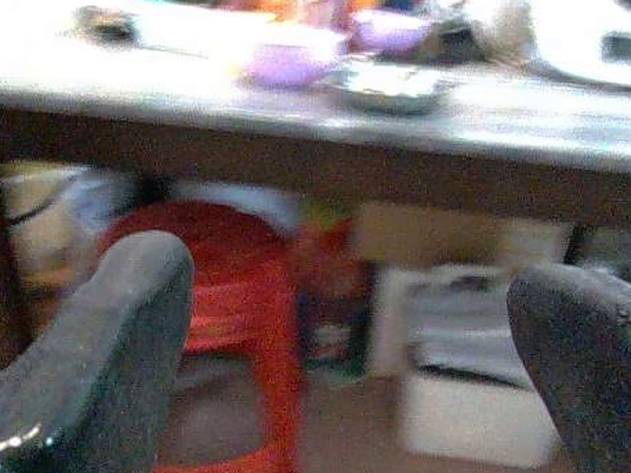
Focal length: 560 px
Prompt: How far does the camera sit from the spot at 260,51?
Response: 66 cm

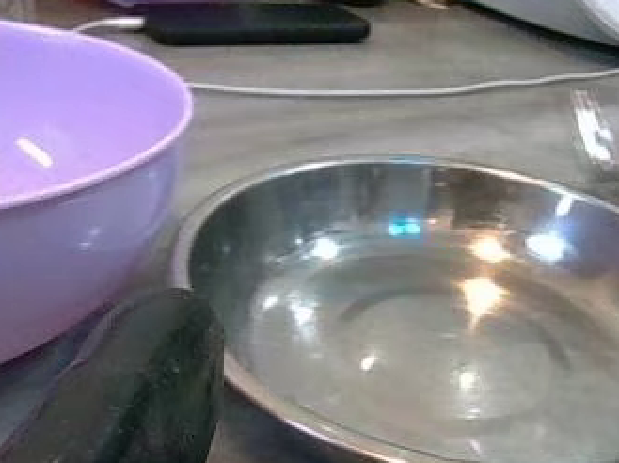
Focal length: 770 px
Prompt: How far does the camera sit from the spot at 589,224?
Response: 25 cm

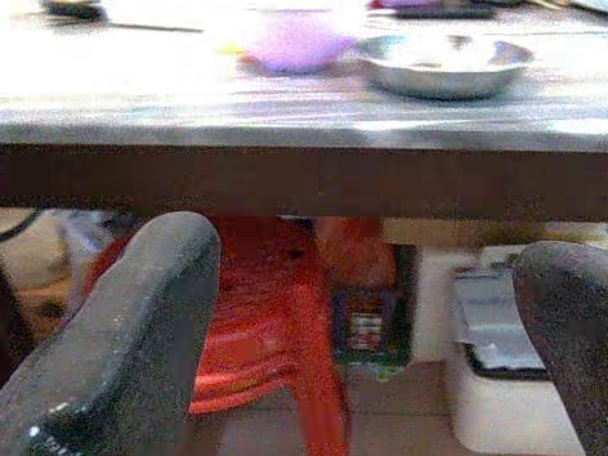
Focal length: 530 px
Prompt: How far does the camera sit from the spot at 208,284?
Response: 10 cm

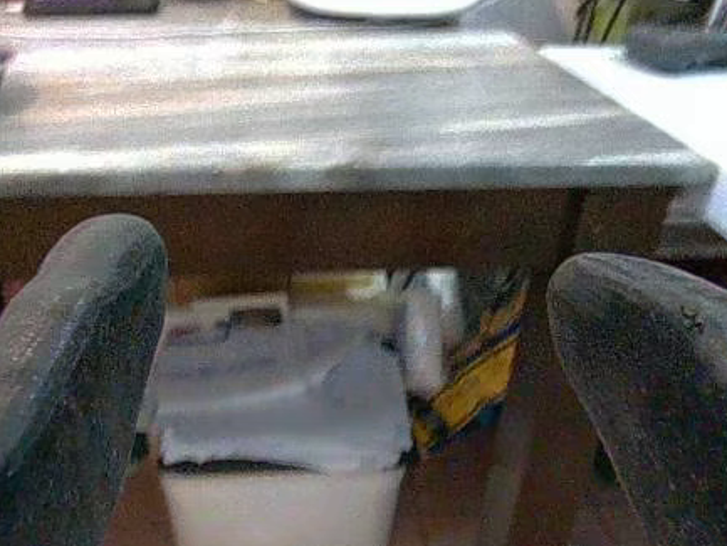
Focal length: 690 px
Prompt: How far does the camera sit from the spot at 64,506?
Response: 7 cm

